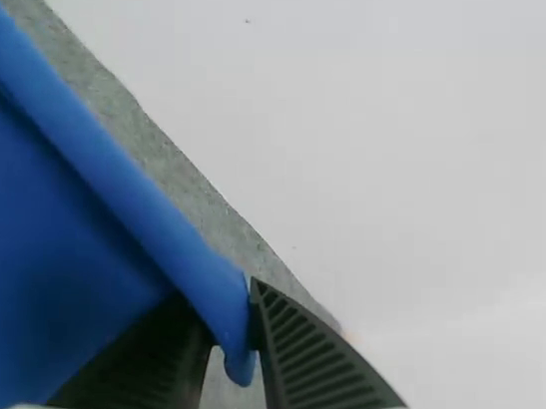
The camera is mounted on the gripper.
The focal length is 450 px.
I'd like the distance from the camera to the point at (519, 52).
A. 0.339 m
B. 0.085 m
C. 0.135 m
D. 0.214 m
A.
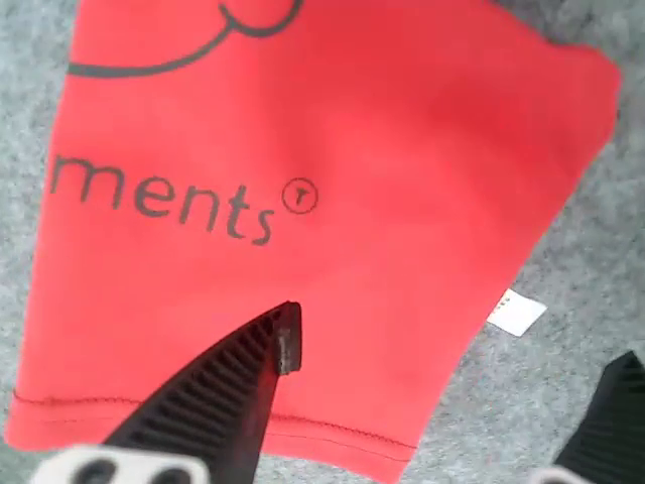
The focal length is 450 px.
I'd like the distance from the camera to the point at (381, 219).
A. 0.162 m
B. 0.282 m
A.
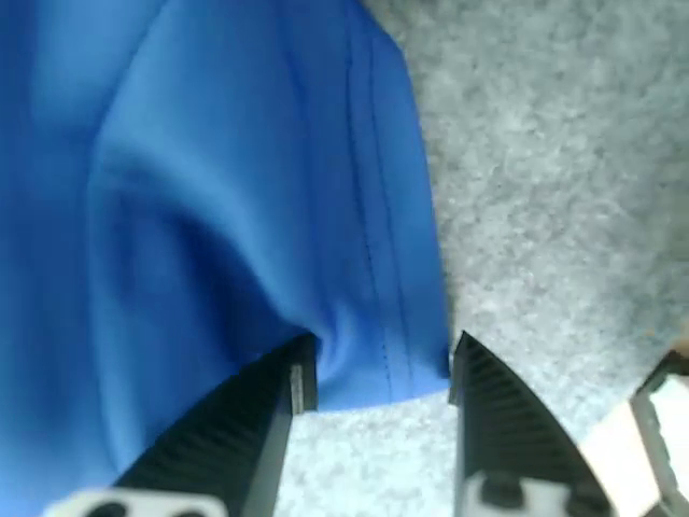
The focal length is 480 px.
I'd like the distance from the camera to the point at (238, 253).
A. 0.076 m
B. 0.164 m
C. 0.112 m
C.
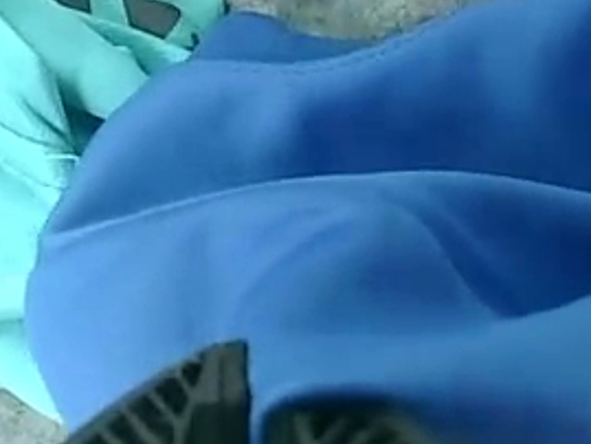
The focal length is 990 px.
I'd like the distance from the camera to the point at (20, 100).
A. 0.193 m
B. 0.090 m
A.
